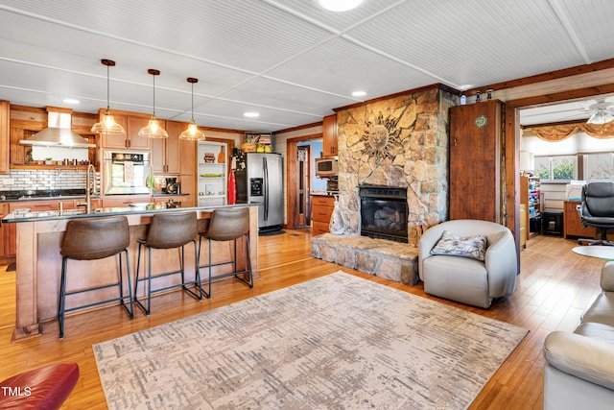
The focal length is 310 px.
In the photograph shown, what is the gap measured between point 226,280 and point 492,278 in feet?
9.67

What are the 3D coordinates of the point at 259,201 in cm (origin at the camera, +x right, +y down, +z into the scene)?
(-110, -9, 722)

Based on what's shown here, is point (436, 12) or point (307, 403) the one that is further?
point (436, 12)

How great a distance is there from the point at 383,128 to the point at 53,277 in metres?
4.31

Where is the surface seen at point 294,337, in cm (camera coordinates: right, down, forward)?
(-10, 106, 249)

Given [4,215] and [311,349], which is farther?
[4,215]

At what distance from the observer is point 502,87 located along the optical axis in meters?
3.93

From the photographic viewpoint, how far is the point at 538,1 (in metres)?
2.15

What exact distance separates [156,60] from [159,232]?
173 cm

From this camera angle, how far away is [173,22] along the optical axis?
2402 millimetres

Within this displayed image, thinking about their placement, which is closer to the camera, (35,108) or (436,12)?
(436,12)

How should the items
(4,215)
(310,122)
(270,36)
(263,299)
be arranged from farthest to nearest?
1. (310,122)
2. (4,215)
3. (263,299)
4. (270,36)

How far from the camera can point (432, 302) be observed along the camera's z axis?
10.4 ft

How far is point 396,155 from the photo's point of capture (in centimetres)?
452

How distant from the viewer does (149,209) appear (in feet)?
10.6

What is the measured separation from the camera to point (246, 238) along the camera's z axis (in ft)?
12.7

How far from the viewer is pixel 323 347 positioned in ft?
7.68

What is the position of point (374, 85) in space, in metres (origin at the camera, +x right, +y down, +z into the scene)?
(0.88, -1.55, 4.06)

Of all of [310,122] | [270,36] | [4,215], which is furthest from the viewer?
[310,122]

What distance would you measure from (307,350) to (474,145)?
3269 millimetres

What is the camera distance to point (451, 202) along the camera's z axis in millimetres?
4250

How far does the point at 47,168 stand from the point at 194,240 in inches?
158

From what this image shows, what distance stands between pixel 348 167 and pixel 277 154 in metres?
2.74
